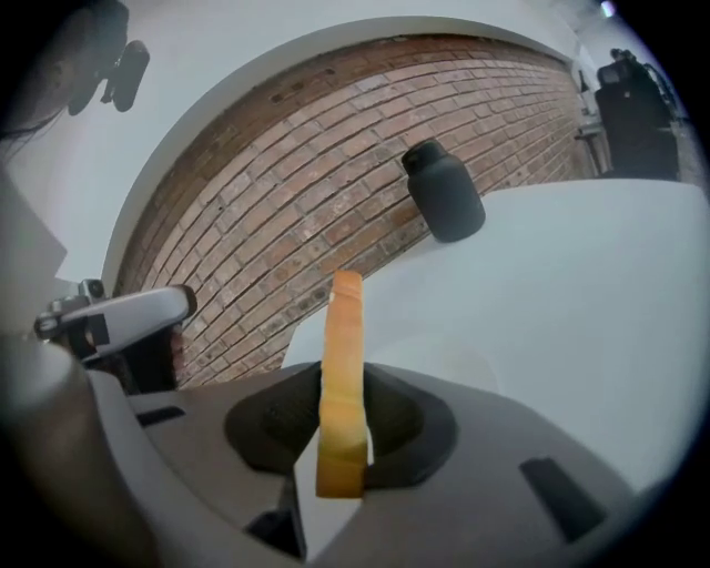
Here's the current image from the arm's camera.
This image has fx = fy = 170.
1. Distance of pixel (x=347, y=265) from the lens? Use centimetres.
Around 47.9 centimetres.
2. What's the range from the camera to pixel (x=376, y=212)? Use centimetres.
Around 44.4 centimetres.
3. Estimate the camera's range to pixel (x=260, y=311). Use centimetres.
Around 49.7 centimetres.
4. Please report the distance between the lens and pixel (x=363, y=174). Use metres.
Around 0.414 metres.
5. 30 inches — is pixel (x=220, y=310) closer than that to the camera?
Yes.
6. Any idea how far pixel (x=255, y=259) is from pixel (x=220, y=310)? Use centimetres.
Around 23.5 centimetres.
